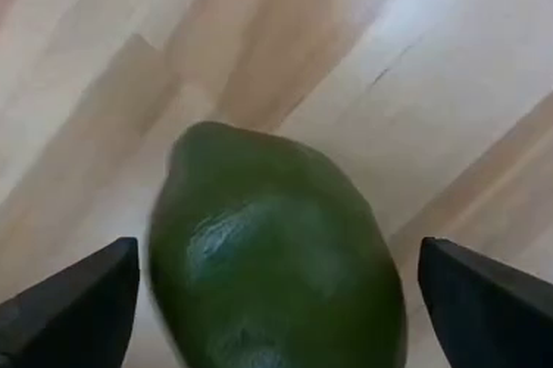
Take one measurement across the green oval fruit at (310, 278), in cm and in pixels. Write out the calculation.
Real size ≈ 5.1 cm
Edges: (150, 278), (399, 278)
Apparent size = 399 - 150 = 249 px
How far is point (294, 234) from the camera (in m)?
0.089
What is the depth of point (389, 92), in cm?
11.9
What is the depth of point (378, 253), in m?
0.097
